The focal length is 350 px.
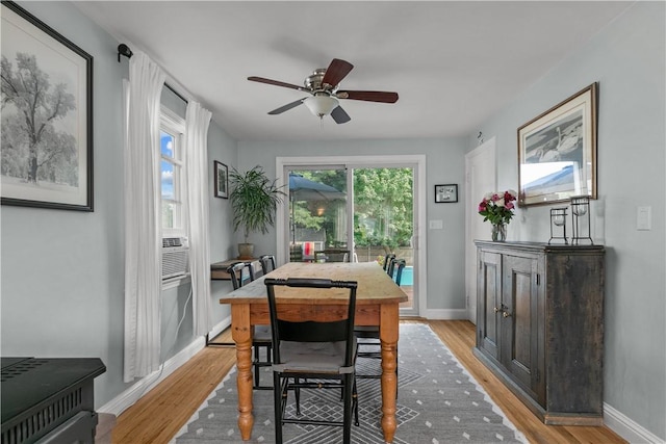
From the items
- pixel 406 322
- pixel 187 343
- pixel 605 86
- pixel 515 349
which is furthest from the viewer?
pixel 406 322

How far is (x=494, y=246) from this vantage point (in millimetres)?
2873

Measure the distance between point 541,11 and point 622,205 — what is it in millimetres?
1183

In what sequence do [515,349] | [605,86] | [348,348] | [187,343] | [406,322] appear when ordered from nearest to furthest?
[348,348] < [605,86] < [515,349] < [187,343] < [406,322]

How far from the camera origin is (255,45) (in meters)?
2.30

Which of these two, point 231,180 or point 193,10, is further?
point 231,180

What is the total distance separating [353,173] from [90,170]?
335cm

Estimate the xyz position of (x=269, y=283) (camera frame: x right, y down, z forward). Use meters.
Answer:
(-0.30, 0.29, 1.65)

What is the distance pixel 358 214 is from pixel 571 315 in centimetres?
305

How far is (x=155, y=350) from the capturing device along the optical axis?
2.44 metres

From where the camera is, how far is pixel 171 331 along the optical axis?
2982mm

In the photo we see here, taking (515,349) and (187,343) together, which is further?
(187,343)

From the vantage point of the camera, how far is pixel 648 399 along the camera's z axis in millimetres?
1852

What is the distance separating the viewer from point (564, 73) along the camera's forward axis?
8.38 ft

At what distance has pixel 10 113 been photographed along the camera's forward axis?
5.04ft

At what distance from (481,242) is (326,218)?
2.31m

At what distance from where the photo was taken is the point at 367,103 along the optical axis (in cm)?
338

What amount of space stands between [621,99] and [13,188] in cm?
313

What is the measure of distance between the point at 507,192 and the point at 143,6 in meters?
2.93

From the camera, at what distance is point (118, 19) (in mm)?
2043

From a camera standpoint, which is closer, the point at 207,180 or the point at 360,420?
the point at 360,420

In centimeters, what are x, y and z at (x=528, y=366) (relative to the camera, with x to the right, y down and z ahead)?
(132, 98, 239)

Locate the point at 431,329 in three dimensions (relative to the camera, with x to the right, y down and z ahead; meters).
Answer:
(1.16, 1.27, 4.20)
